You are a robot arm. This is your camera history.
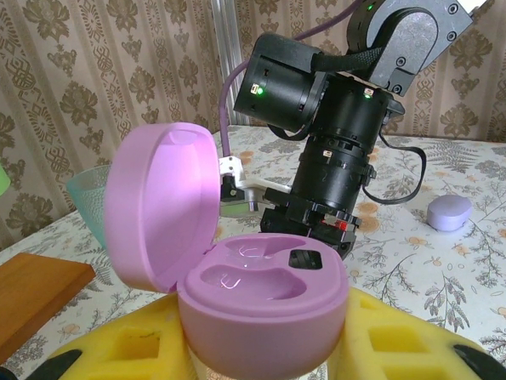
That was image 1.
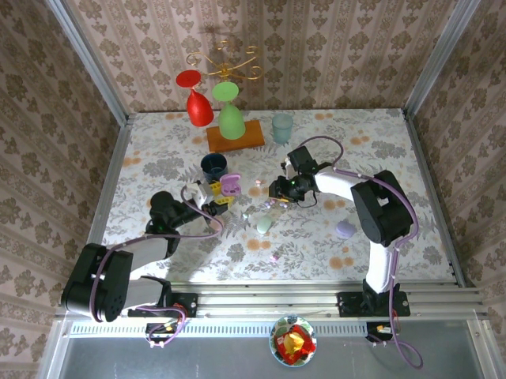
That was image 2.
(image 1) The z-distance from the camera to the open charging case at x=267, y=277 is 3.0 in.
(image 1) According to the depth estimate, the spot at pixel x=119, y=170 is 2.5 in from the camera.
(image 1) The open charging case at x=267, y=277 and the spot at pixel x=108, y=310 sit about 13.0 in from each other.
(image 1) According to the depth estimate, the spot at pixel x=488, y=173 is 19.9 in from the camera.
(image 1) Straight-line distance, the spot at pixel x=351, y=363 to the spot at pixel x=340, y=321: 0.4 in.
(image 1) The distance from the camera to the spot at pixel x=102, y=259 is 16.9 in.
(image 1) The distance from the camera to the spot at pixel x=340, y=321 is 2.7 in.
